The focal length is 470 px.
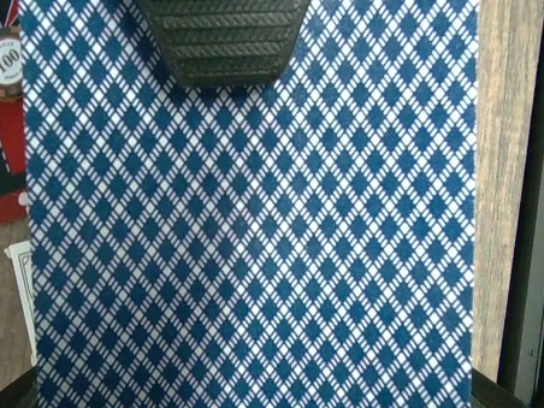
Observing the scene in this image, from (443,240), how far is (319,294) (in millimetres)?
19

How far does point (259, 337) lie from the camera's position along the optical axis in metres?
0.066

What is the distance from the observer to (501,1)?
0.813 feet

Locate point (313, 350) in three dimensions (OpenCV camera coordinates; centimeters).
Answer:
(0.6, 2.0, 6.6)

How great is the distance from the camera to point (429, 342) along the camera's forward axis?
6.7cm

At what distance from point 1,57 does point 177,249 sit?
0.247 meters

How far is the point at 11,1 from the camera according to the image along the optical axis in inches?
10.37

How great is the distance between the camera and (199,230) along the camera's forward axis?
0.212ft

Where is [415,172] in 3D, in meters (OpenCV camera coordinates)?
(0.020, -0.004, 0.066)

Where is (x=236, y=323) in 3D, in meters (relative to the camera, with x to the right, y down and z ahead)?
(-0.005, 0.016, 0.065)

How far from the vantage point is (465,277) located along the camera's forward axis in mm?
67

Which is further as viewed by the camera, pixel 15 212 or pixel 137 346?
pixel 15 212

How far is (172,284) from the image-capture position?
0.065 metres

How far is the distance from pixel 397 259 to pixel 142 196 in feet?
0.119

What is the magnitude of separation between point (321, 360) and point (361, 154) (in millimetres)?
29

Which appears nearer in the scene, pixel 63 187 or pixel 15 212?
pixel 63 187

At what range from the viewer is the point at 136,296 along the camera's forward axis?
0.211ft

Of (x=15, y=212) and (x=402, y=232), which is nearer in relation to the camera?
(x=402, y=232)

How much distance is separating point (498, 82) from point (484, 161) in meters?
0.042

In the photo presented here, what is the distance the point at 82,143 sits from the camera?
6.2 centimetres

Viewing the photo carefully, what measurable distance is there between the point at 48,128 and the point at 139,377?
36mm
